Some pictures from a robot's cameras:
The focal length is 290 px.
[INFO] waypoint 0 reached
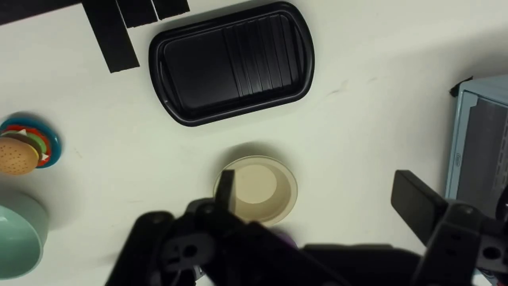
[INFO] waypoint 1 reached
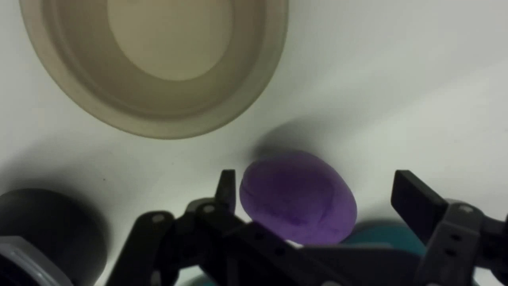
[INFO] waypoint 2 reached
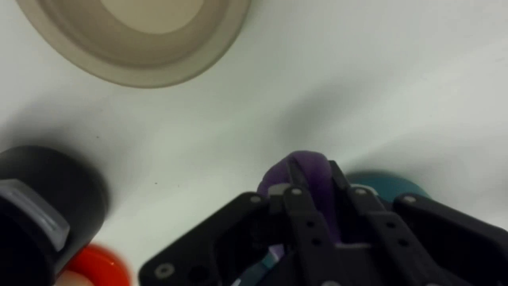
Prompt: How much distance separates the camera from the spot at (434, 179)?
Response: I'd estimate 26.0cm.

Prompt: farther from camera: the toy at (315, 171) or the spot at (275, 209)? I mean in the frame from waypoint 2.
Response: Looks like the toy at (315, 171).

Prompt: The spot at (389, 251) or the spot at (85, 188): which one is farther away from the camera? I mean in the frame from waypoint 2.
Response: The spot at (85, 188), I'd say.

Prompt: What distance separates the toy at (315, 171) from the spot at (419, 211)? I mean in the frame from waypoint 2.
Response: ~5.2cm

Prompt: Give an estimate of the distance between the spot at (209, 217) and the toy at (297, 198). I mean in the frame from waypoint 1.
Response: The distance is about 8.4cm.

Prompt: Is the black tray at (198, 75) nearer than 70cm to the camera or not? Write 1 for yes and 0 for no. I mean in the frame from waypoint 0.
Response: 1

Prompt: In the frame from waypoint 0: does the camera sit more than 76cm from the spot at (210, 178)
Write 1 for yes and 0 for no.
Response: 0

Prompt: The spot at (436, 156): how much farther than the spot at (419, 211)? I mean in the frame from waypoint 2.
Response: Roughly 13.9cm.

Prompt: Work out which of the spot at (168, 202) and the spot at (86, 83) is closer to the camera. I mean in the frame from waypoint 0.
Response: The spot at (86, 83), it seems.

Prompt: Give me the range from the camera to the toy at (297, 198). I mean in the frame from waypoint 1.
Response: Somewhere near 18.2cm.

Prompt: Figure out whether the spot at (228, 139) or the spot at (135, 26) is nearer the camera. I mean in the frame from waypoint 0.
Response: The spot at (135, 26) is closest.

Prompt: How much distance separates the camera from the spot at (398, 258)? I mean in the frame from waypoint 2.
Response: 8.1cm.

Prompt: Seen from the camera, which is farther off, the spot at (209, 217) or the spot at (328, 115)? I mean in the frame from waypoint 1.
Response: The spot at (328, 115) is deeper.

